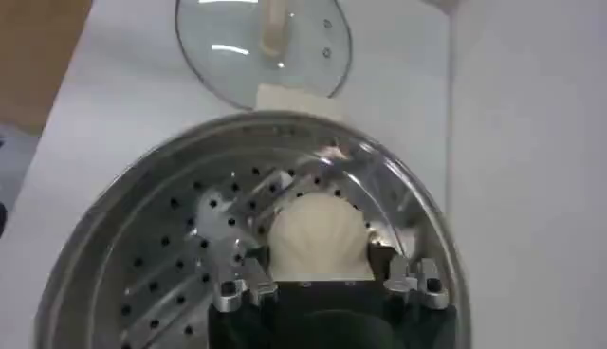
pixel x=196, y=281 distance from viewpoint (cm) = 26.2
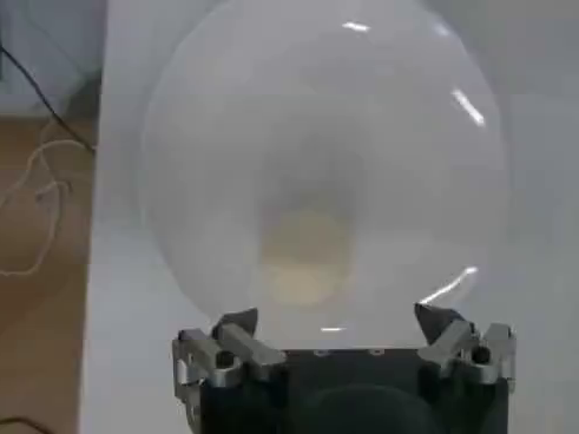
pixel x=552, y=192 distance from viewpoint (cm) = 35.1
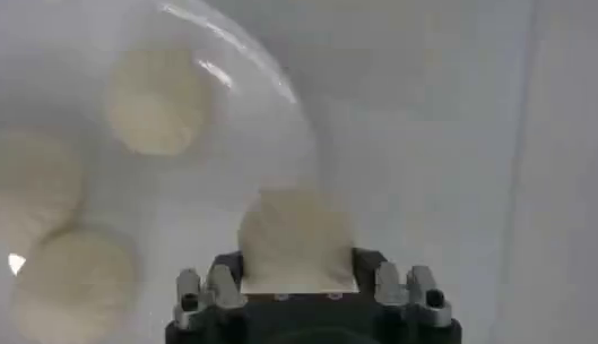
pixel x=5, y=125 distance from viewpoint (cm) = 24.3
